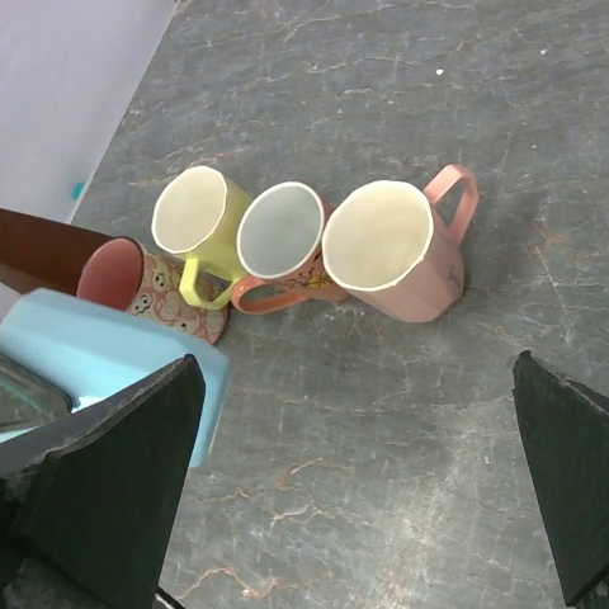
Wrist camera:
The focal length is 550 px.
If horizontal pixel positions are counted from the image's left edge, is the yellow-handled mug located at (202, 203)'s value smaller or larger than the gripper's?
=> Smaller
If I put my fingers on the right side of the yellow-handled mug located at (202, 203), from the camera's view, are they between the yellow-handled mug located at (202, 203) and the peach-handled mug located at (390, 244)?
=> Yes
